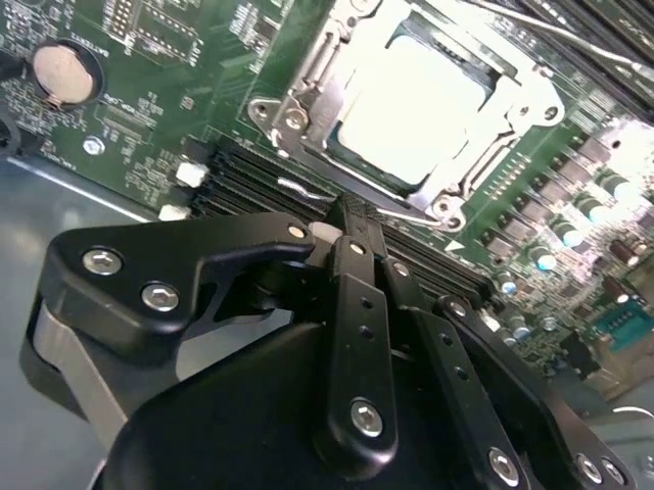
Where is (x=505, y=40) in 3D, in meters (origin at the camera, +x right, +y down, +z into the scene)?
(0.062, -0.069, 0.137)

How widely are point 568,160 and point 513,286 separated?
6.1cm

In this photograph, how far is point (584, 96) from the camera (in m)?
0.148

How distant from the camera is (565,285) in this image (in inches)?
7.72

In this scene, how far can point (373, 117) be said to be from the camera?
146 mm

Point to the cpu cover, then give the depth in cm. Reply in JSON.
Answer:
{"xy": [306, 96], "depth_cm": 14.5}

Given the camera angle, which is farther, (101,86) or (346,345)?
(101,86)

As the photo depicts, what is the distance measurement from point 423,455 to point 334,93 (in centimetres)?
11.7

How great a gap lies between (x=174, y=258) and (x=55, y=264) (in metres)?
0.020

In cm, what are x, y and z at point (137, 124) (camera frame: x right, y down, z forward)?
(-7.3, -4.6, 15.6)

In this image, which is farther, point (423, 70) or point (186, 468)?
point (423, 70)

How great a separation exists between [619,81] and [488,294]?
0.098m

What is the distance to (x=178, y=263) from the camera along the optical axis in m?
0.079

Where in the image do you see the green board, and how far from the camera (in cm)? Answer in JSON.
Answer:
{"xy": [153, 61], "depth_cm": 14.4}

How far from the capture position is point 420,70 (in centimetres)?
13.7

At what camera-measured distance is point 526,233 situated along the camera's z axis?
178mm

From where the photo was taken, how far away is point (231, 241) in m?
0.093

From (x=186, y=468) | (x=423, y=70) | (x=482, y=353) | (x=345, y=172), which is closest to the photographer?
(x=186, y=468)

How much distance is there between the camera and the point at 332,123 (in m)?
0.148
